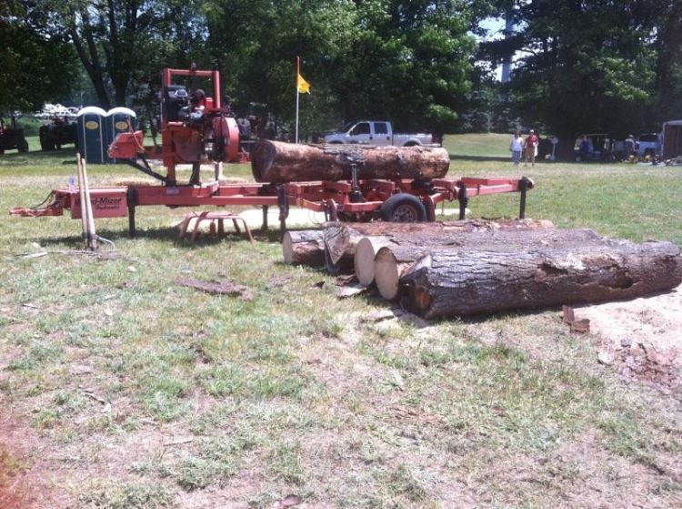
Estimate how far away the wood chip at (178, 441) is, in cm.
368.6
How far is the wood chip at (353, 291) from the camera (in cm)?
658.2
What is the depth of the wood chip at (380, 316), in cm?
583.2
